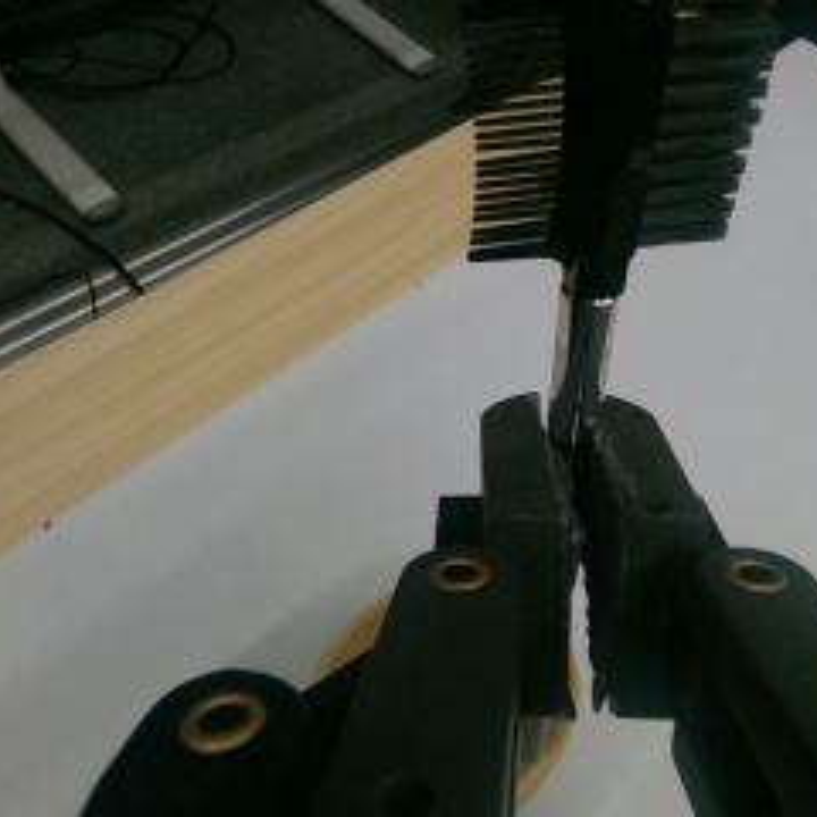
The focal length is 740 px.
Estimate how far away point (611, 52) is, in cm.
7.2
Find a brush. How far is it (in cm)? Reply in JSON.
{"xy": [621, 83], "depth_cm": 7.4}
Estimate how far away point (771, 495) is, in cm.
34.8
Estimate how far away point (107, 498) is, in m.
0.306
